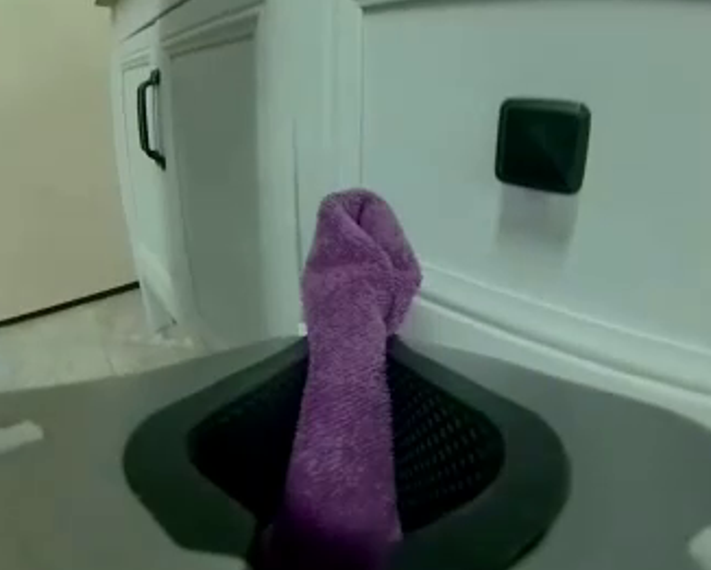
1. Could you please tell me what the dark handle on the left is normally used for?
It is normally used for pulling open a cabinet door.
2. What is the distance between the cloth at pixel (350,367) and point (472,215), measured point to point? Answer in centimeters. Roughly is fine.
Roughly 8cm in a straight line.
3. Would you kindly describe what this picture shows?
A purple, fuzzy cloth sticks up from a dark gripper in front of white cabinetry with a black square knob and a black handle.
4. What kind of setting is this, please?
Indoors, beside white cabinets
